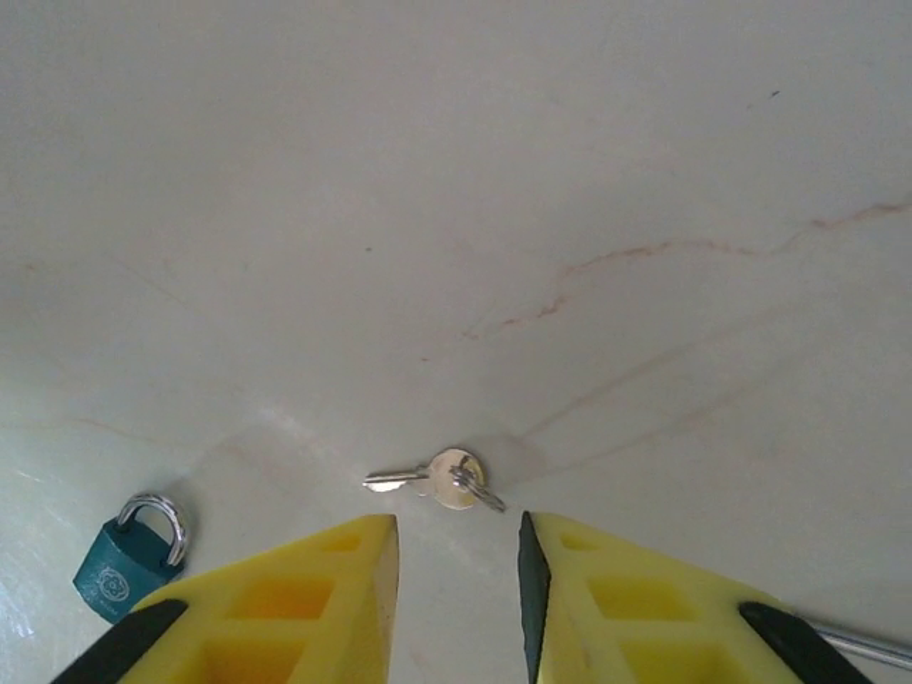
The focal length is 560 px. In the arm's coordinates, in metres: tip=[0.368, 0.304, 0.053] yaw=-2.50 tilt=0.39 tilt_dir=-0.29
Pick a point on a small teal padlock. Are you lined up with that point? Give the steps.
Small teal padlock: at (128, 563)
Going straight down, the gripper lands at: (498, 463)
Error right in the image ≈ -0.101 m
Error up in the image ≈ -0.036 m
Image right, in the arm's axes = (cos(yaw), sin(yaw)) = (cos(-2.50), sin(-2.50)) = (-0.801, -0.598)
Image up, in the arm's axes = (-sin(yaw), cos(yaw)) = (0.598, -0.801)
Move = error right * image right + error up * image up = -0.101 * (-0.801, -0.598) + (-0.036) * (0.598, -0.801) = (0.059, 0.089) m
Goal = tip + move = (0.368, 0.304) + (0.059, 0.089) = (0.427, 0.393) m
Length of the move = sqrt(0.059^2 + 0.089^2) = 0.107 m
Lined up (within 0.02 m)? 0.107 >= 0.02, so no
